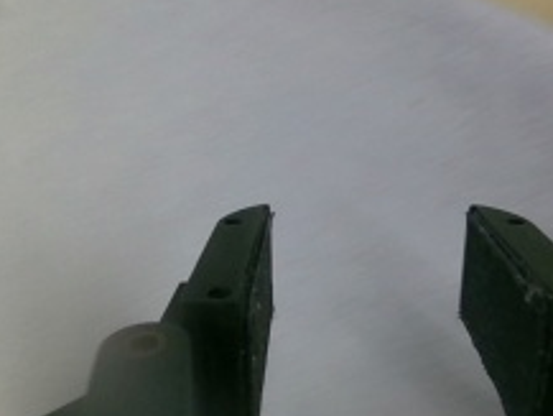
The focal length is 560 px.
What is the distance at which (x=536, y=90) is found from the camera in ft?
0.536

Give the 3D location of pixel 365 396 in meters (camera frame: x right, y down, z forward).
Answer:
(0.021, 0.045, 0.129)

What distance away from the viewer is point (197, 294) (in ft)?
0.242

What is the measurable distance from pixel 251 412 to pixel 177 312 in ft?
0.056

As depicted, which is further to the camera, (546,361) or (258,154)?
(258,154)

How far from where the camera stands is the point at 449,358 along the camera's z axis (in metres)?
0.129

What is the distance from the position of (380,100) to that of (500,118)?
1.49 inches

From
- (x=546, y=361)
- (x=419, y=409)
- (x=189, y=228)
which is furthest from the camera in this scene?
(x=189, y=228)

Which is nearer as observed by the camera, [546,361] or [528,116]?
[546,361]

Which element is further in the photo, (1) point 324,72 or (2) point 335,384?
(1) point 324,72

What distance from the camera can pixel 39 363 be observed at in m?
0.158

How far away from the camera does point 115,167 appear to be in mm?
193

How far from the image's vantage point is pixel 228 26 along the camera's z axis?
0.718 ft

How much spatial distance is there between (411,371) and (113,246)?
3.82 inches

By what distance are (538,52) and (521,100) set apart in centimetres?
2.2

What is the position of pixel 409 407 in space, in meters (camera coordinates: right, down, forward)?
(0.031, 0.046, 0.126)

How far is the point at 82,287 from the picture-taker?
0.554 feet

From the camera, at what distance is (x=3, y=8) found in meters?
0.271

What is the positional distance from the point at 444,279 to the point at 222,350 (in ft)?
0.276

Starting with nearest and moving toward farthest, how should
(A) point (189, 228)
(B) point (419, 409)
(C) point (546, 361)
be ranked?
(C) point (546, 361) → (B) point (419, 409) → (A) point (189, 228)

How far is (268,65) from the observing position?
200mm

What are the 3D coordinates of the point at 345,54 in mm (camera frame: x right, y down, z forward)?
(24, -54, 194)

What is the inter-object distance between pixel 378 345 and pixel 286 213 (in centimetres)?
4.9
